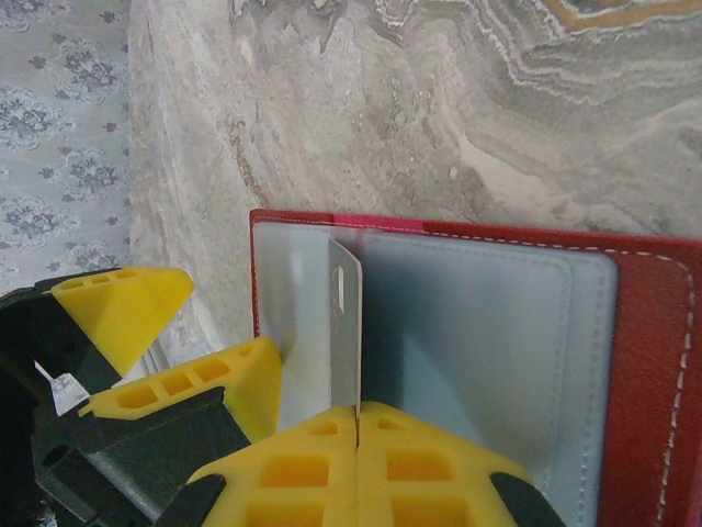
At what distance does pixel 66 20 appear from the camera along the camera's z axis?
17.40 inches

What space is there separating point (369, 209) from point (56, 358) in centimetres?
17.6

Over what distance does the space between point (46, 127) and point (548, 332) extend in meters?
0.56

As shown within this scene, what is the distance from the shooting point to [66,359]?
20.5 centimetres

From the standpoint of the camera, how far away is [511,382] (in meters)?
0.09

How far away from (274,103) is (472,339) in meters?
0.13

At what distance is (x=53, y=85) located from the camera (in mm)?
457

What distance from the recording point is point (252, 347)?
15.5 cm

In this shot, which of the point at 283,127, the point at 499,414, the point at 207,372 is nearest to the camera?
the point at 499,414

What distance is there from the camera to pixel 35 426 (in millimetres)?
154

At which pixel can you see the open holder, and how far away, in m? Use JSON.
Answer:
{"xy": [656, 351], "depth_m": 0.067}

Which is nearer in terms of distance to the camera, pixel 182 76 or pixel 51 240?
pixel 182 76

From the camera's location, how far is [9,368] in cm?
15.3

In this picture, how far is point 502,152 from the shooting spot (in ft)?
0.29

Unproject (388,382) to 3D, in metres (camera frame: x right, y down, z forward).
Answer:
(0.010, 0.033, 0.120)

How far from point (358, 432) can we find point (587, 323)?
0.146 feet

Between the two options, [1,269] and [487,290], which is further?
[1,269]

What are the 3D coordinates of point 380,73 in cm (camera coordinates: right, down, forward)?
(0.8, -5.3, 11.9)
